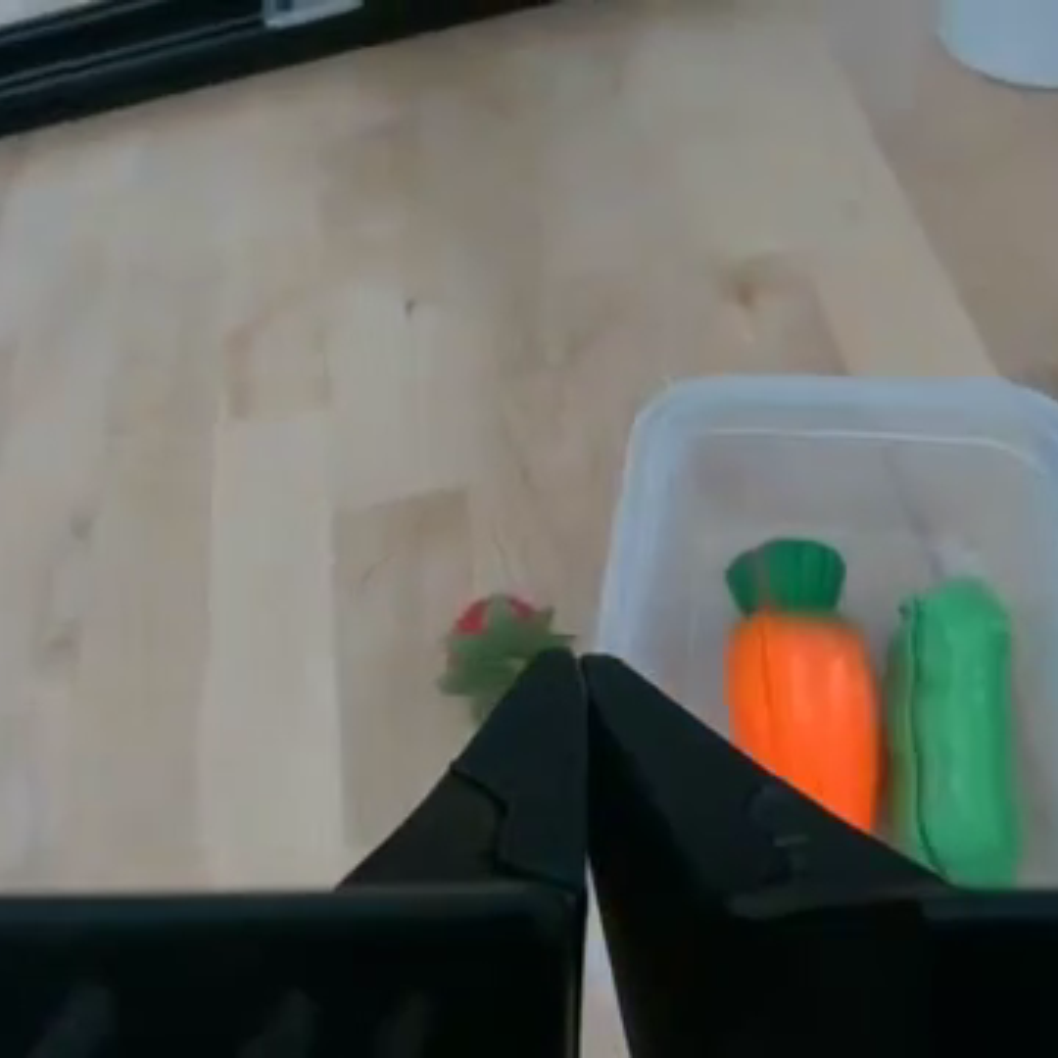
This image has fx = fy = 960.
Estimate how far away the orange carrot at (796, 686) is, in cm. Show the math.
Real size ≈ 3.7 cm
Edges: (723, 691), (873, 681)
Size in the image = √((873 − 723)² + (691 − 681)²) = 150 px
Depth = focal length × real size ÷ size in the image = 960 × 3.7 ÷ 150 = 23.7 cm
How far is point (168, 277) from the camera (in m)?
0.42
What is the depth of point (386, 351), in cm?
37.6
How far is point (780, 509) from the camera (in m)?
0.30
